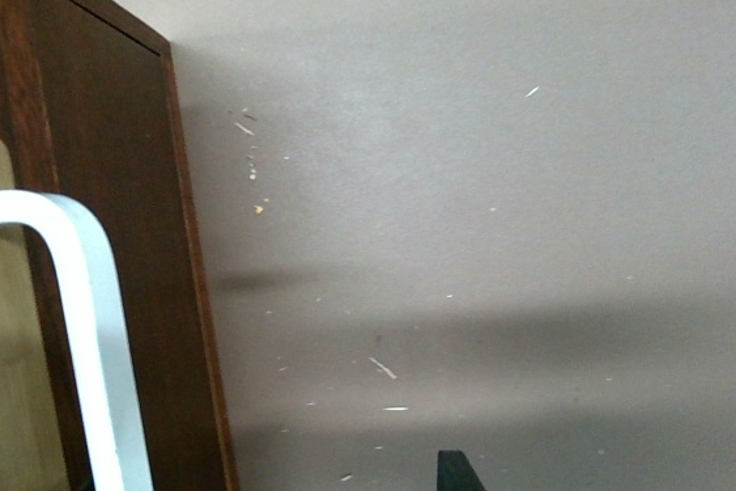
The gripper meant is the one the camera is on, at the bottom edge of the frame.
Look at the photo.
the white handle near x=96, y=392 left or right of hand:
Left.
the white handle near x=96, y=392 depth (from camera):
12 cm.
